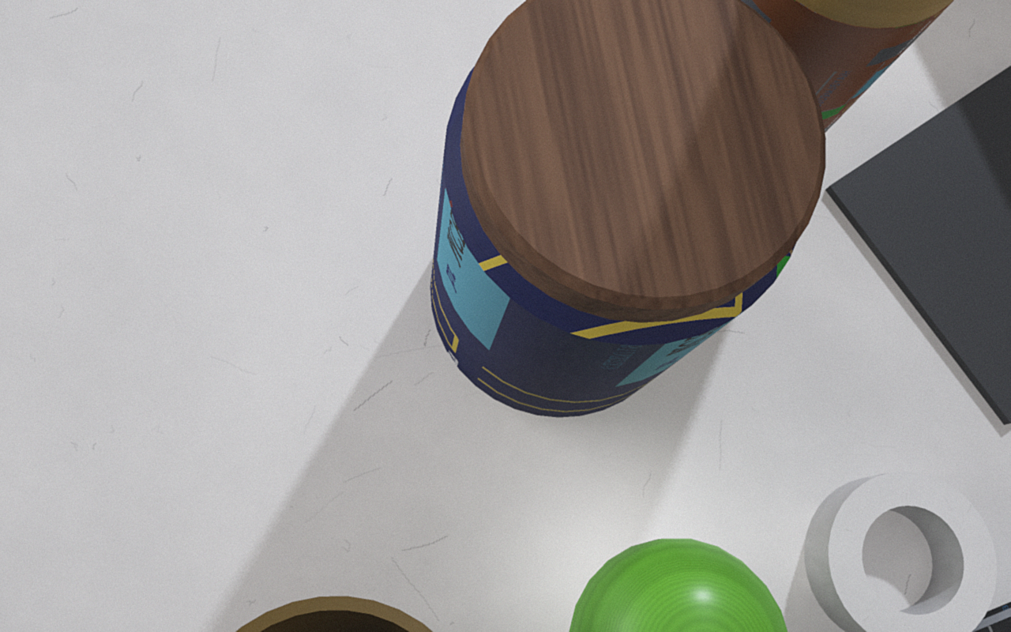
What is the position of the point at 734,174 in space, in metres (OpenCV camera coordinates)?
(0.046, -0.029, 0.205)

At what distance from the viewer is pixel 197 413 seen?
31.4 cm

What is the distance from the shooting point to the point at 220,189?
1.089ft

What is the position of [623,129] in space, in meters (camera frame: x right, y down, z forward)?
(0.024, -0.038, 0.205)

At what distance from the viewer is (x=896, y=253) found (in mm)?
346

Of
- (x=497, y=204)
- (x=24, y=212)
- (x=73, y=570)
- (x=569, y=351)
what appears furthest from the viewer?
(x=24, y=212)

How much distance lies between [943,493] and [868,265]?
0.081 metres

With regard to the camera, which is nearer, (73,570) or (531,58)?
(531,58)

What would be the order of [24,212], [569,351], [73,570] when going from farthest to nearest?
1. [24,212]
2. [73,570]
3. [569,351]

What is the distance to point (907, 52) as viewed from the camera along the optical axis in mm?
370

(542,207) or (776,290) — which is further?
(776,290)

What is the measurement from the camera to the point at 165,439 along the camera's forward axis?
311 mm

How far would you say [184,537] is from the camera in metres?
0.305

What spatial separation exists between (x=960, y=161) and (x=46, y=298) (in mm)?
310

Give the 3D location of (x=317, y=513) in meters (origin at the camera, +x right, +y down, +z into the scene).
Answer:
(-0.057, 0.060, 0.311)

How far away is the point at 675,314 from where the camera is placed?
0.673 ft

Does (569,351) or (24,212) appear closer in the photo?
(569,351)

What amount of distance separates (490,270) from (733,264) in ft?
0.166

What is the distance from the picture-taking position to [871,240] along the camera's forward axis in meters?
0.346

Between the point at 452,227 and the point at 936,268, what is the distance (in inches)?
7.88

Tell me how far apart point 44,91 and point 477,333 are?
0.587 feet

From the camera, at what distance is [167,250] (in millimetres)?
325

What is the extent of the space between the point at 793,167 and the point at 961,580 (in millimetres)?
167
